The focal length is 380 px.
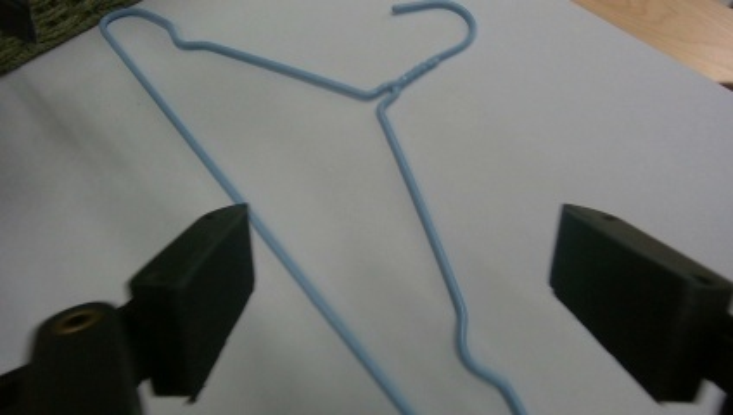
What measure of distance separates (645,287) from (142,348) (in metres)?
0.091

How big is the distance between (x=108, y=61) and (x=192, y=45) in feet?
0.197

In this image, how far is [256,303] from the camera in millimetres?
188

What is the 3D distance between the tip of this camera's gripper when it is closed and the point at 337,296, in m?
0.087

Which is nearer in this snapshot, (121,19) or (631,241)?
(631,241)

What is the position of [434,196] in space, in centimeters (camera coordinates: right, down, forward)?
(3.8, -0.6, 20.6)

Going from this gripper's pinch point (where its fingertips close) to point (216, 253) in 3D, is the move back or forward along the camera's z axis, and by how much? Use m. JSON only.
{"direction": "back", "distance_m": 0.037}

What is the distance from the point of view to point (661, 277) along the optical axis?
2.55 inches

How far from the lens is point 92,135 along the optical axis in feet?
0.766

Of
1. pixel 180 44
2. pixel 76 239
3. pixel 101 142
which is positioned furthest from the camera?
pixel 180 44

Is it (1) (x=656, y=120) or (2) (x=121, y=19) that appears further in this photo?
(2) (x=121, y=19)

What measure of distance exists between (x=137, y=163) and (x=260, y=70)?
0.315ft

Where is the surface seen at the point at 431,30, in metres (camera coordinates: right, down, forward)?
(0.045, -0.120, 0.255)

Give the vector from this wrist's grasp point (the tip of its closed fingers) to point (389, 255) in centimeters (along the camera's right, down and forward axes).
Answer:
(0.4, 1.8, 8.2)

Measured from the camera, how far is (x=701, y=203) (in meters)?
0.196

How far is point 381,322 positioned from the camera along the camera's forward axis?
0.594 feet

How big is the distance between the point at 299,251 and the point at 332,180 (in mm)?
44

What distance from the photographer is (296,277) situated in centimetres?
19.2

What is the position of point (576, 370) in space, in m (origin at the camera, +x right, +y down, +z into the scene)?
(0.095, 0.074, 0.168)

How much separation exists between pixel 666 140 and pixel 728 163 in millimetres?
32

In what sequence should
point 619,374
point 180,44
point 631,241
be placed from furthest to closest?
point 180,44
point 619,374
point 631,241

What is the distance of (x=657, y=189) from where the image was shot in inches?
7.91

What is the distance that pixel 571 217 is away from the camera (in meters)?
0.087

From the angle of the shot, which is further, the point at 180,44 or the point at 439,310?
the point at 180,44

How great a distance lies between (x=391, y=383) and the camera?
0.170 meters

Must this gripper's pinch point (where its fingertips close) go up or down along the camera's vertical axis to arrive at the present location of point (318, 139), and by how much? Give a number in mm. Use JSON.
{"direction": "up", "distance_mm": 47}
